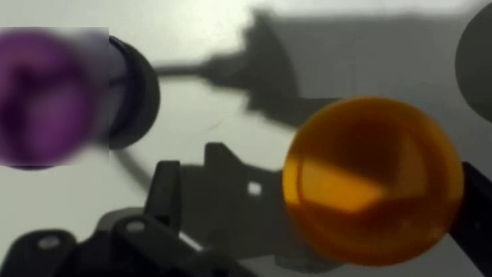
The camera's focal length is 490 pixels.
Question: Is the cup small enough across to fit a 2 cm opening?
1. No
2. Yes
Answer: 1. No

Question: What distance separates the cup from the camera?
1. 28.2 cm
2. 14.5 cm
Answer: 2. 14.5 cm

